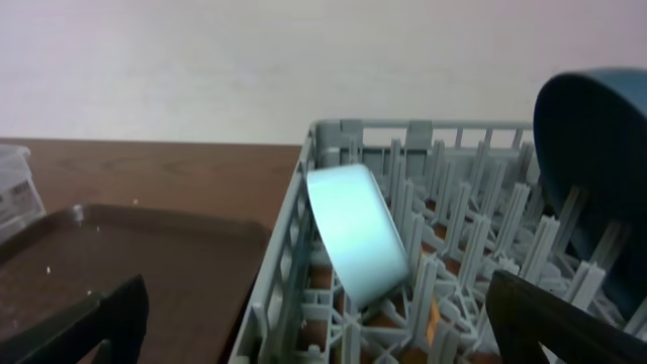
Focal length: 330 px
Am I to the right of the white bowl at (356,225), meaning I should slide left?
No

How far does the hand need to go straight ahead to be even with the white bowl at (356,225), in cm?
Around 12.0 centimeters

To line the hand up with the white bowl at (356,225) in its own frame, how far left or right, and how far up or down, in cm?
Right 2.4 centimeters, down 5.1 centimeters

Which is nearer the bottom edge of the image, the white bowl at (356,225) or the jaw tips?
The jaw tips

